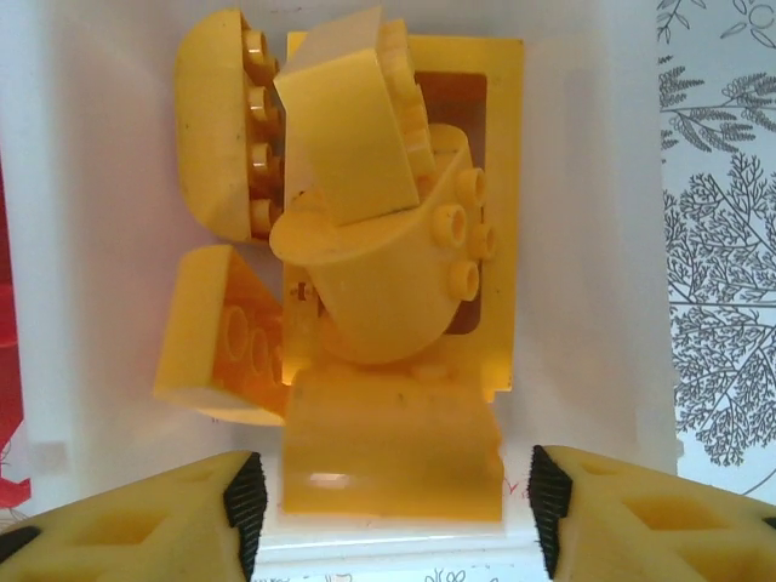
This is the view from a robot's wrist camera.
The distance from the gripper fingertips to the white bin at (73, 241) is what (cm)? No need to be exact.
8
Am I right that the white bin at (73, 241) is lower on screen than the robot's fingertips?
no
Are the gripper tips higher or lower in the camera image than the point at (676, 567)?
higher
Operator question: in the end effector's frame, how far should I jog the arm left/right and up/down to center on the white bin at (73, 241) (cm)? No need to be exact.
6 to the left; 4 up
